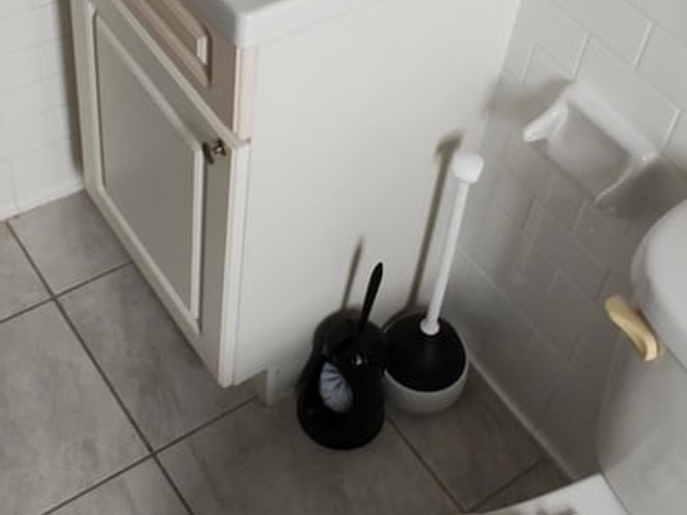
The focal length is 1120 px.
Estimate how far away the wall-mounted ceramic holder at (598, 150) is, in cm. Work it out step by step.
Endpoints: (546, 106), (634, 181)
True size ≈ 15.1 cm
Apparent size = √((634 − 546)² + (181 − 106)²) = 116 px
Depth = focal length × true size / apparent size = 1120 × 15.1 / 116 = 145.8 cm
